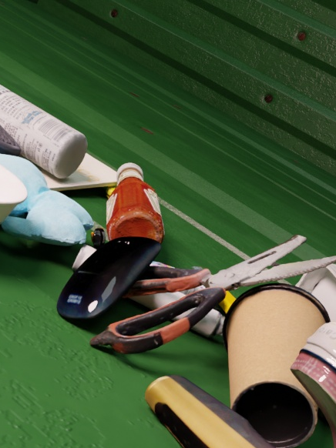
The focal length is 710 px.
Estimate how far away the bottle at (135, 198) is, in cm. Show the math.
Opposite edges: (132, 162), (132, 237)
Physical size ≈ 8.5 cm
Size in the image = 237 - 162 = 75 px
Depth = focal length * physical size / size in the image = 710 * 8.5 / 75 = 80.5 cm
